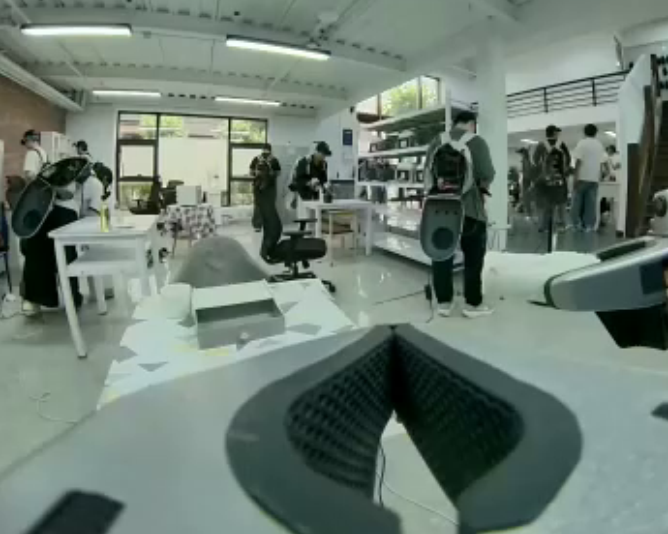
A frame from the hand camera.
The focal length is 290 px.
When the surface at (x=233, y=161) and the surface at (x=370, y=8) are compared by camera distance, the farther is the surface at (x=233, y=161).
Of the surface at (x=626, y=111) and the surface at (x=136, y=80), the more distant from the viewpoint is the surface at (x=136, y=80).
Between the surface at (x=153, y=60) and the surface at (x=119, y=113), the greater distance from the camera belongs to the surface at (x=119, y=113).
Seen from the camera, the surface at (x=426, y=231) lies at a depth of 2.05 m.
